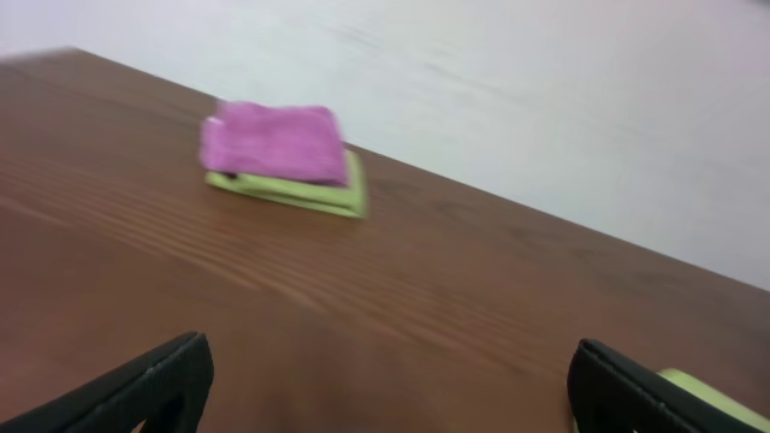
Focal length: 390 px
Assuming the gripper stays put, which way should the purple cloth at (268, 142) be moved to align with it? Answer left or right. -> right
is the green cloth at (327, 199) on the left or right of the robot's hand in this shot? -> left
